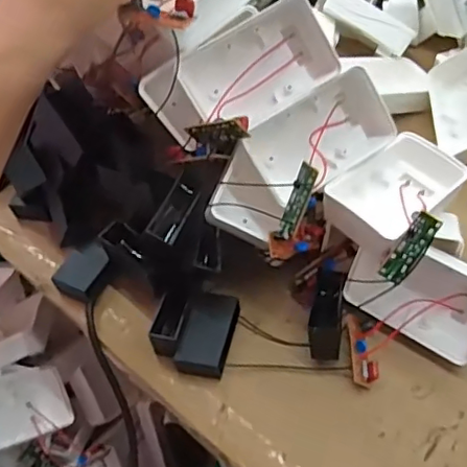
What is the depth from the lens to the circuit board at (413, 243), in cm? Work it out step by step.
Edges: (431, 214), (388, 281)
Actual size across the line of sight ≈ 4.6 cm
Size in the image = √((431 − 388)² + (281 − 214)²) = 80 px
Focal length ≈ 580 px
Distance from the camera = focal length × actual size / size in the image = 580 × 4.6 / 80 = 33.4 cm
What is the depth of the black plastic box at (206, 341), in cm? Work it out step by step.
Edges: (219, 293), (195, 375)
Actual size across the line of sight ≈ 5.5 cm
Size in the image = √((219 − 195)² + (375 − 293)²) = 85 px
Distance from the camera = focal length × actual size / size in the image = 580 × 5.5 / 85 = 37.5 cm
